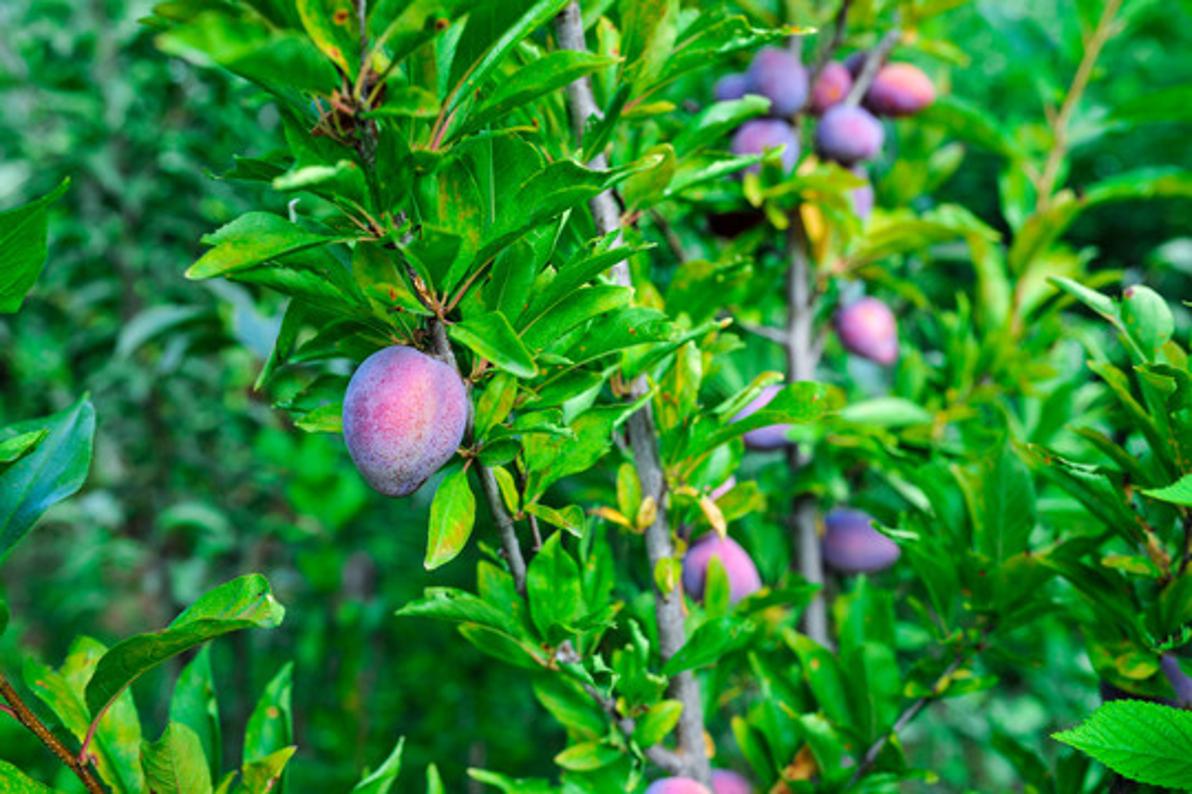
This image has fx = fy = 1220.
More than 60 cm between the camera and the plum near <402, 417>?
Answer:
no
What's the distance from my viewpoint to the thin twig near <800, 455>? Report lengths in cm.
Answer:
63.6 cm
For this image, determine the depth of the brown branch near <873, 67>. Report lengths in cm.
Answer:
64.6 cm
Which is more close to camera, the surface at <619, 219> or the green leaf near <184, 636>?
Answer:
the green leaf near <184, 636>
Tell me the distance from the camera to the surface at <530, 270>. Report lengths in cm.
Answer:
40.4 cm
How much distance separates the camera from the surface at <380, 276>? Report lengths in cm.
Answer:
38.9 cm
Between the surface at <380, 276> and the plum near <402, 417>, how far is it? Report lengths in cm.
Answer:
4.6 cm
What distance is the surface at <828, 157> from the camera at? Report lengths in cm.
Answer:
62.0 cm
